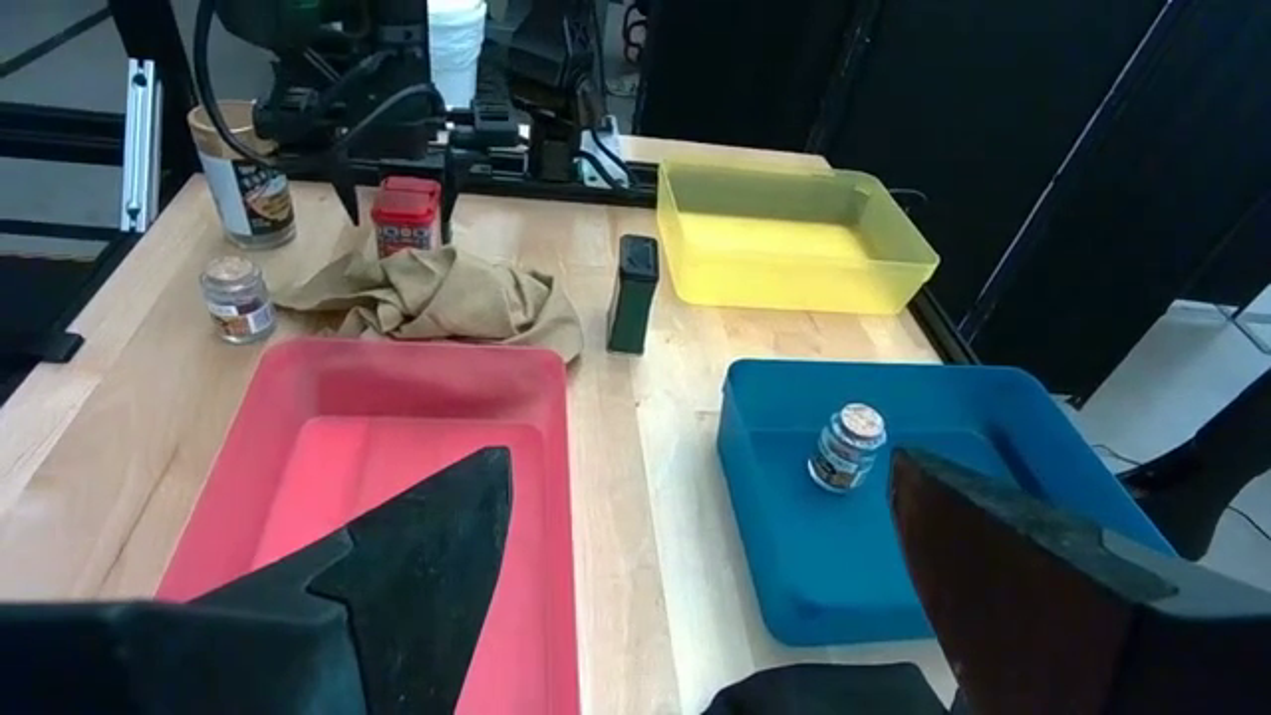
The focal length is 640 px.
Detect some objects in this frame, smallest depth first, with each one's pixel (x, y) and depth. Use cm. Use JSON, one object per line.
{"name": "blue plastic bin", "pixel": [825, 569], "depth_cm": 42.0}
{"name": "pink plastic tray", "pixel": [324, 431], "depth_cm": 43.3}
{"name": "small glass jar", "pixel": [848, 445], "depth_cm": 43.7}
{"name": "beige cloth", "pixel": [445, 292], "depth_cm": 44.1}
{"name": "small glass jar", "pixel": [235, 292], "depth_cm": 45.6}
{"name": "dark green box", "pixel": [638, 265], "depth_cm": 49.6}
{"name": "brown paper cup", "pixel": [255, 207], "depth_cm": 54.0}
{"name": "yellow plastic bin", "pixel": [739, 237], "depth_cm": 71.7}

